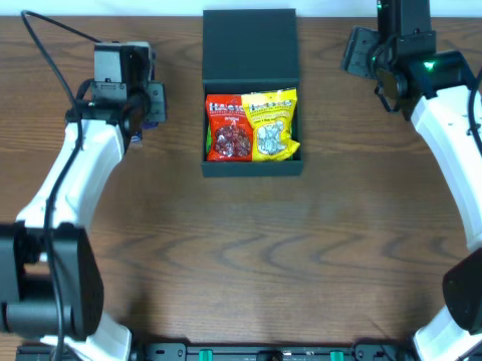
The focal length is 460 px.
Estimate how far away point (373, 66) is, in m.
0.652
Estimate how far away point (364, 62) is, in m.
0.688
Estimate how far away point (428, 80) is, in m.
0.510
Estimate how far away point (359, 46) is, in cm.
67.8
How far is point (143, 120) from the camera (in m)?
0.786
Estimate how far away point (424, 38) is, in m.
0.557
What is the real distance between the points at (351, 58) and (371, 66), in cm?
3.6
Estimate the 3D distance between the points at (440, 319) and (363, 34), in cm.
40.9
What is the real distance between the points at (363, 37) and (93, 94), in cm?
39.7
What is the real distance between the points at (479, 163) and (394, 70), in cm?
15.2
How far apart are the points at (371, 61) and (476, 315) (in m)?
0.373
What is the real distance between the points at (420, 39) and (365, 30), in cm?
12.8
